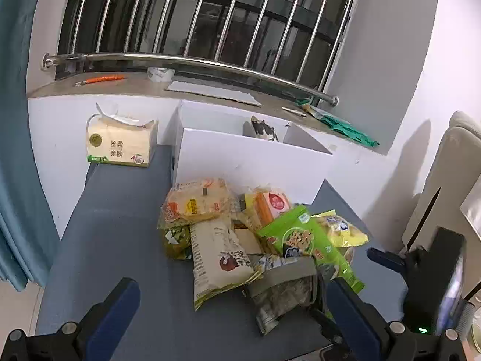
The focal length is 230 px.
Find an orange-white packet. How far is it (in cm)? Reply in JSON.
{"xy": [198, 204], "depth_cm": 25.8}
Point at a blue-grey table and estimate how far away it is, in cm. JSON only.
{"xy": [121, 253], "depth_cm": 24.7}
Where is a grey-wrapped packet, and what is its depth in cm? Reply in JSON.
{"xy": [283, 290], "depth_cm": 21.6}
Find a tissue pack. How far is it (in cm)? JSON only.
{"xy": [121, 141], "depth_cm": 36.1}
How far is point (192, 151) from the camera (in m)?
0.319
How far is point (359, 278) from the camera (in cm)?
31.6
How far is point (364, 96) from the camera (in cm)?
76.0
